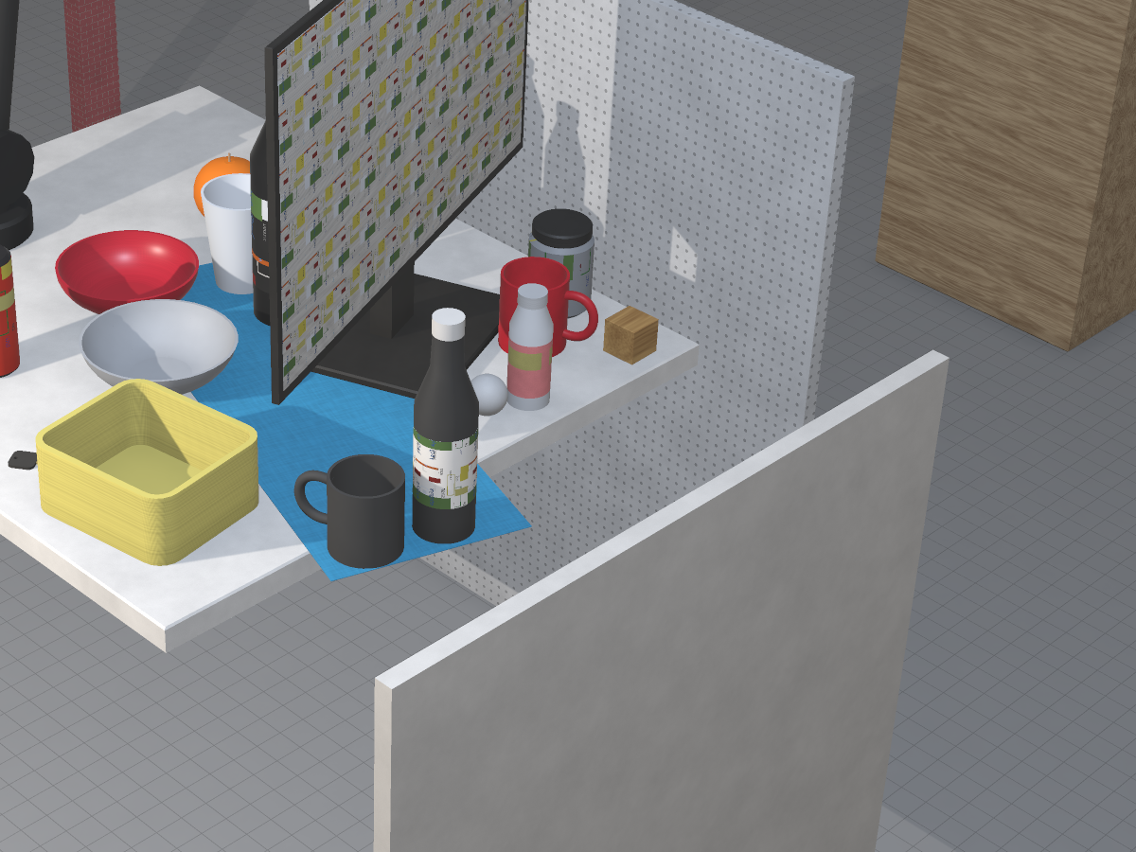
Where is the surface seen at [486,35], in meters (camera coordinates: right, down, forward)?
(-0.086, -0.412, 2.693)

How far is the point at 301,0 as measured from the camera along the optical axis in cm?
512.9

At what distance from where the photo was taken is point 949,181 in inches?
163.68

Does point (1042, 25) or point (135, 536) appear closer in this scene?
point (135, 536)

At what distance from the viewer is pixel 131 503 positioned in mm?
2323

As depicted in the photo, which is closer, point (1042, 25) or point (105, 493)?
point (105, 493)

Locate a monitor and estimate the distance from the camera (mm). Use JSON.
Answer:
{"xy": [381, 178], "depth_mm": 2521}

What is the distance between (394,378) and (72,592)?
1029mm

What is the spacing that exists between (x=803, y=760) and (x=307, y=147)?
2.689ft

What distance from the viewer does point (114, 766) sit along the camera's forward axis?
3.18 m

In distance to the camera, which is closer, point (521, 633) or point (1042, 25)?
point (521, 633)

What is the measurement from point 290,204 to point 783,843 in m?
0.87

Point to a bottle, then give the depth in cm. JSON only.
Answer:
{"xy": [445, 438], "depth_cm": 233.0}

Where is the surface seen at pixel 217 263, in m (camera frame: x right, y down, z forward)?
(-0.377, -0.175, 2.747)

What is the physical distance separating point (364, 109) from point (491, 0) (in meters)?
0.31

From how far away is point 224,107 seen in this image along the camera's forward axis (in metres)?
3.13

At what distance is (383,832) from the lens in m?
2.12

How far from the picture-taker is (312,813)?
3.13m

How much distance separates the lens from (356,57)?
239.0cm
